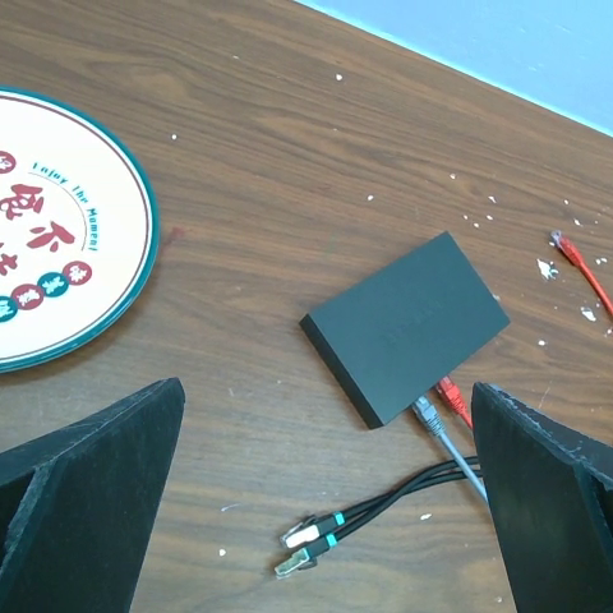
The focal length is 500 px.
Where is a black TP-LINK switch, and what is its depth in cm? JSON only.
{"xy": [400, 331], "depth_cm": 39.2}
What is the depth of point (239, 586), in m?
0.31
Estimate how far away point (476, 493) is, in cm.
39.8
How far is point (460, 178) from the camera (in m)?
0.51
